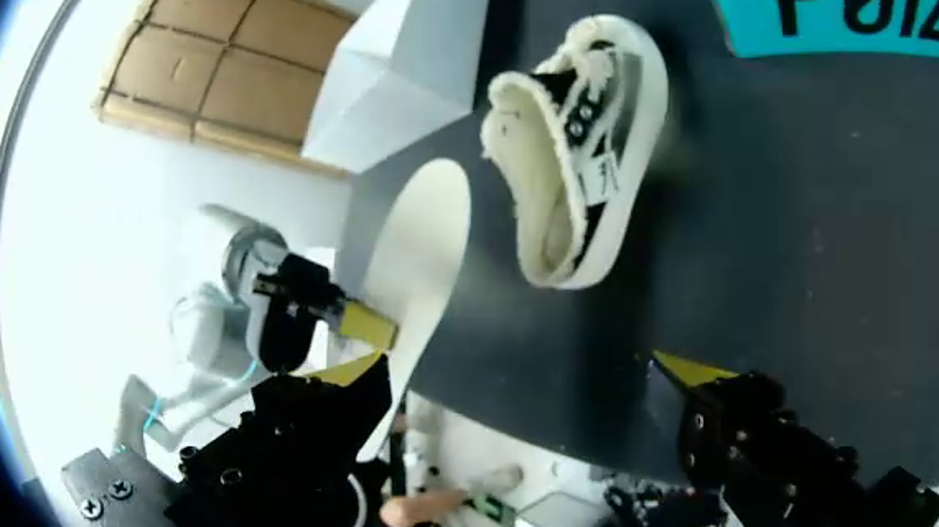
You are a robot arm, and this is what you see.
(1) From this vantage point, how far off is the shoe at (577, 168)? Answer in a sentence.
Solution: The estimated depth of the shoe at (577, 168) from the camera is 232 millimetres.
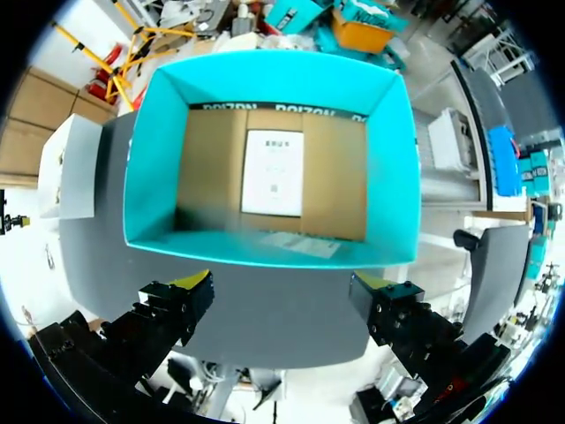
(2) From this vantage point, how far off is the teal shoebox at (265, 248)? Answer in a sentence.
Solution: The estimated depth of the teal shoebox at (265, 248) from the camera is 243 millimetres.
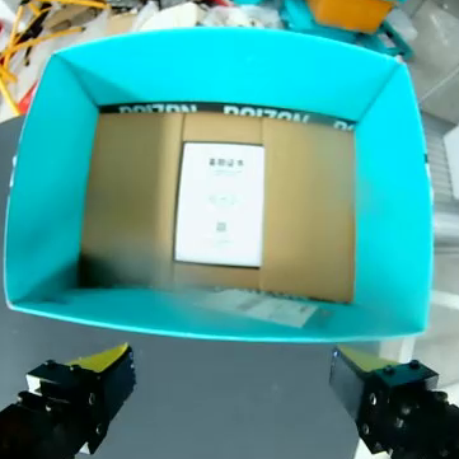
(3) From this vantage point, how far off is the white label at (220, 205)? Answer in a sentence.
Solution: The estimated depth of the white label at (220, 205) from the camera is 345 millimetres.
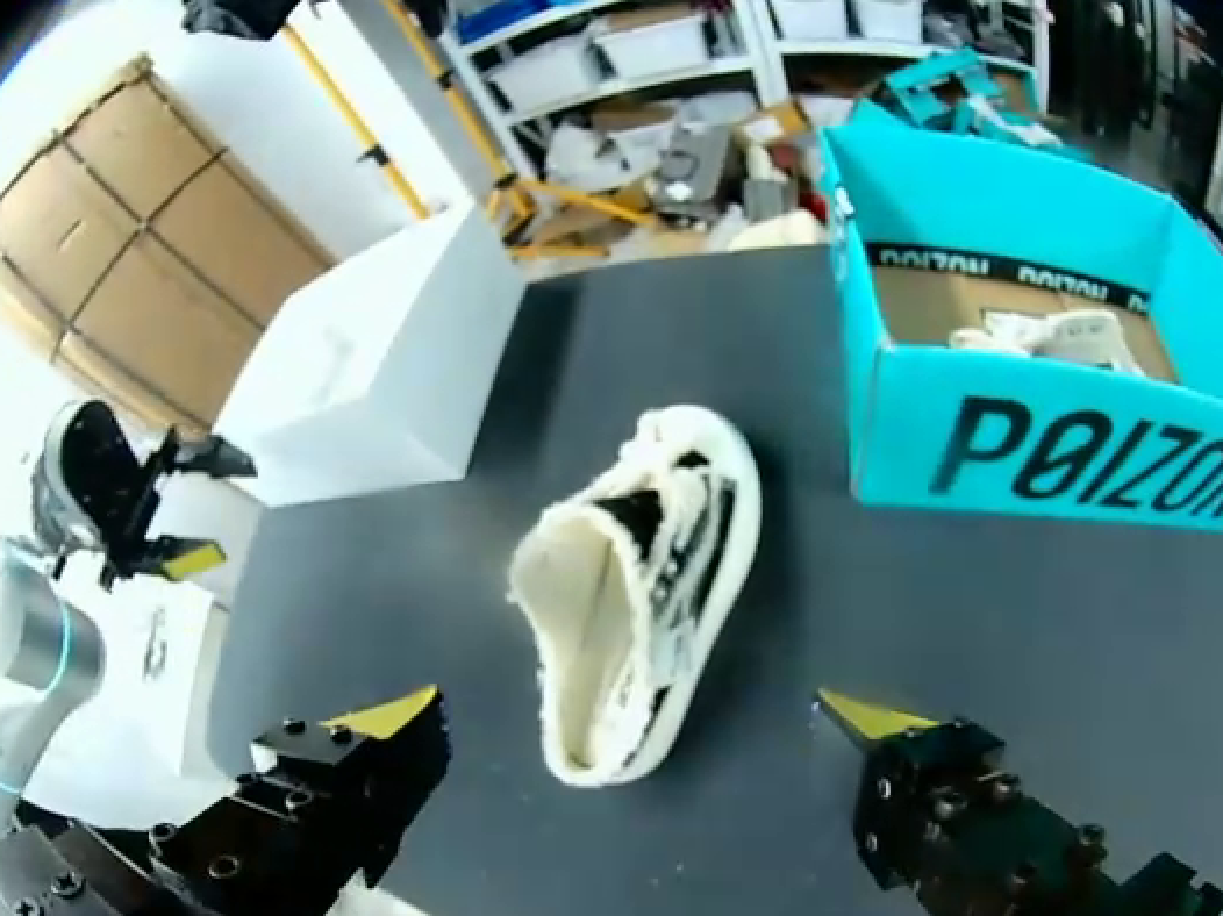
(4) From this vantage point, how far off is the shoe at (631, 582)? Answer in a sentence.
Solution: The estimated depth of the shoe at (631, 582) from the camera is 233 millimetres.
